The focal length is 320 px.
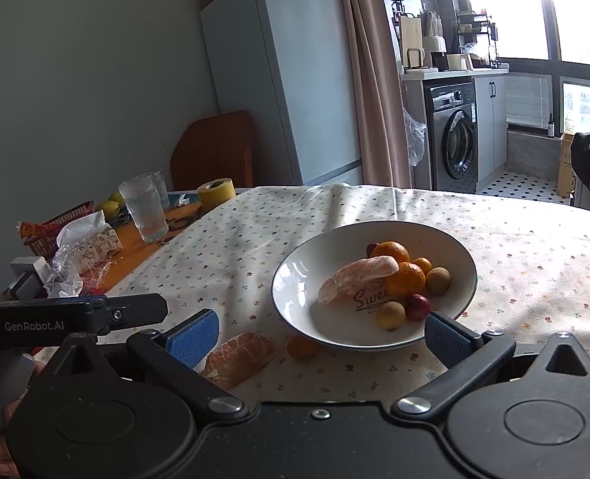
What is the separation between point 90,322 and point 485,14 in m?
3.013

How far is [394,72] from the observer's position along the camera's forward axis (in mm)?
1176

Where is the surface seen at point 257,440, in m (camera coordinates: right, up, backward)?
(-0.007, -0.035, -0.048)

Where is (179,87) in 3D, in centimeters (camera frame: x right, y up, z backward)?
(-53.3, 68.2, -127.5)

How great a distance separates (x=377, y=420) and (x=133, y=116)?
1453 millimetres

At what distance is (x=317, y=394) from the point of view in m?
0.240

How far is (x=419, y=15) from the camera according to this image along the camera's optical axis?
2007 mm

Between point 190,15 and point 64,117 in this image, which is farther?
point 190,15

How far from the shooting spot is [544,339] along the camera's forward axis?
0.702ft

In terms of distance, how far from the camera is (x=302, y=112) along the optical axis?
108.3 cm

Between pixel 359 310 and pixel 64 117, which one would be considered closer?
pixel 359 310

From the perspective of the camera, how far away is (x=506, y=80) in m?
2.017

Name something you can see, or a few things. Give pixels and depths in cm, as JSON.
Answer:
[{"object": "white bowl", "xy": [294, 296], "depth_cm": 32.7}, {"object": "fridge", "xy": [285, 76], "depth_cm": 100.0}, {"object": "small orange fruit", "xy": [303, 346], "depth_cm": 27.3}, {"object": "tissue pack", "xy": [93, 240], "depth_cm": 54.9}, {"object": "peeled pomelo wedge", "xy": [356, 279], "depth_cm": 30.1}]

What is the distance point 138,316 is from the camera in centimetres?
17.4

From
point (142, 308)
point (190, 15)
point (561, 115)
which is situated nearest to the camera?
point (142, 308)

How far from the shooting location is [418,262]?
0.317 m

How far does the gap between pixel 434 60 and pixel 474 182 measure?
875mm

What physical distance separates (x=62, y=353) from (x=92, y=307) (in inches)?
3.27
